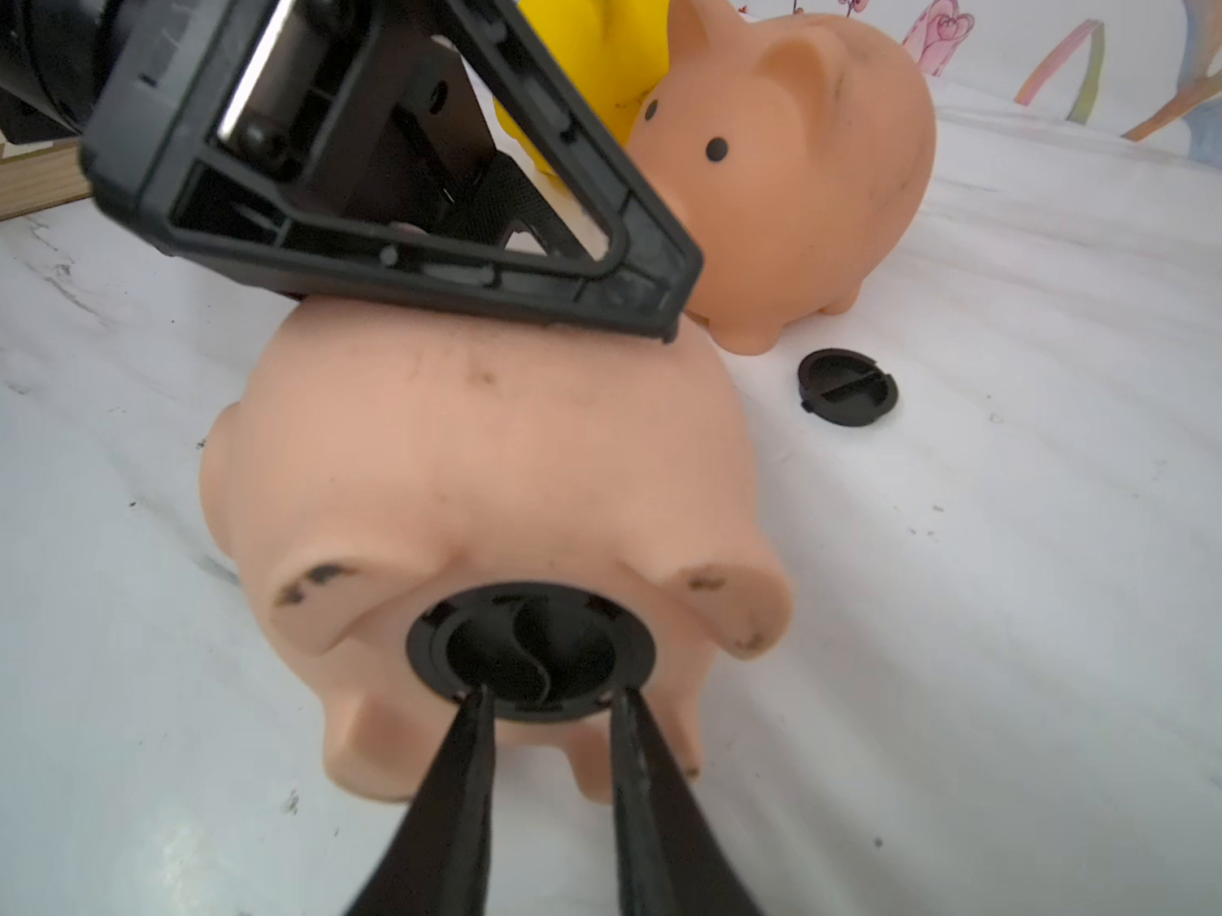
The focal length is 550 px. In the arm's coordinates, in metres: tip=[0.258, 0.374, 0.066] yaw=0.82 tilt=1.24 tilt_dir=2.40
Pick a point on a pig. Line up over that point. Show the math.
Pig: pixel (780, 144)
Where the gripper would land: (553, 737)
Error right in the image ≈ 0.068 m
Error up in the image ≈ 0.137 m
Image right, in the arm's axes = (cos(yaw), sin(yaw)) = (cos(0.82), sin(0.82)) = (0.682, 0.731)
Image up, in the arm's axes = (-sin(yaw), cos(yaw)) = (-0.731, 0.682)
Move = error right × image right + error up × image up = 0.068 × (0.682, 0.731) + 0.137 × (-0.731, 0.682) = (-0.054, 0.143) m
Goal = tip + move = (0.258, 0.374) + (-0.054, 0.143) = (0.204, 0.517) m
Distance to move = √((-0.054)² + 0.143²) = 0.153 m
Lined up before the move (within 0.02 m)? 0.153 ≥ 0.02, so no
